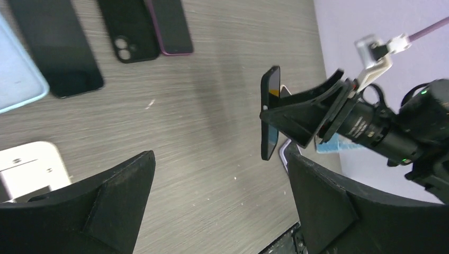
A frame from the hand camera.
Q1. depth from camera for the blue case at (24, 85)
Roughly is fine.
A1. 0.29 m

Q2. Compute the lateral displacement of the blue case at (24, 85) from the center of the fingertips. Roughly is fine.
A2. left: 0.25 m

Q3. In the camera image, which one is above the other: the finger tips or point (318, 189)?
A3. the finger tips

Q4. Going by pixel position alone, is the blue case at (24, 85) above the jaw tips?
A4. yes

